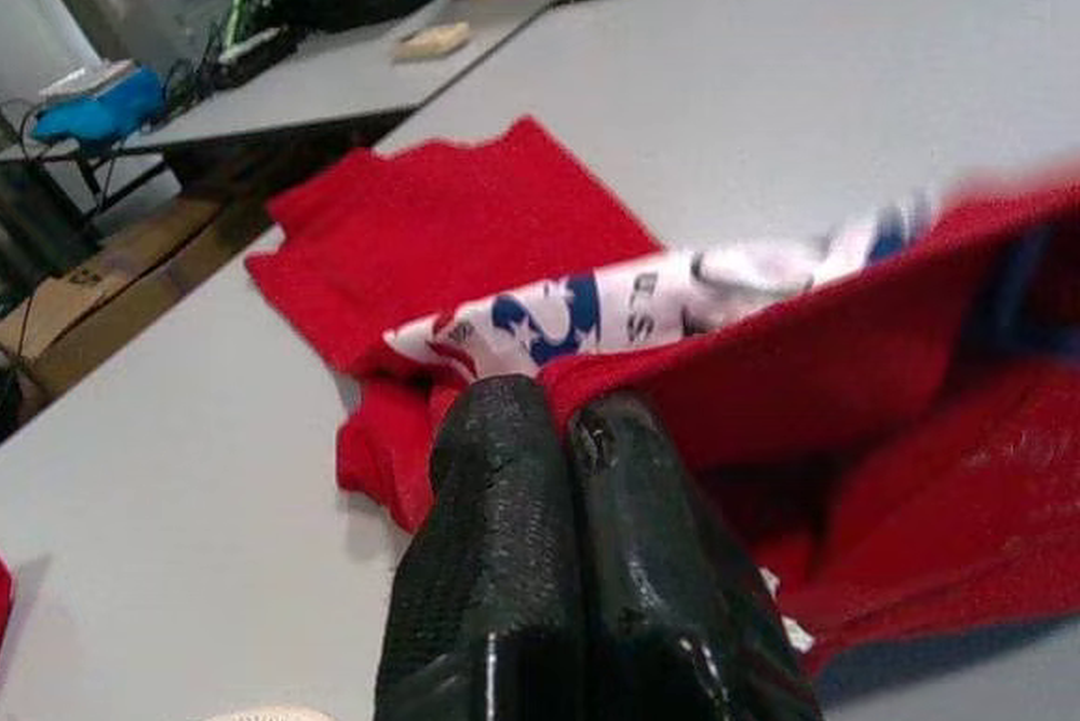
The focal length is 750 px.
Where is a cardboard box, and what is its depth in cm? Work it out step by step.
Pixel: (88, 310)
Edges: (24, 361), (221, 204)
Apparent span = sqrt((221 - 24)^2 + (361 - 204)^2) = 252 px
Physical span ≈ 37.9 cm
Distance = focal length * physical span / apparent span = 750 * 37.9 / 252 = 112.8 cm
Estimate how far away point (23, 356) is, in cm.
104.4
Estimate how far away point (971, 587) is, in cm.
18.6
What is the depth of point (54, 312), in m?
1.11
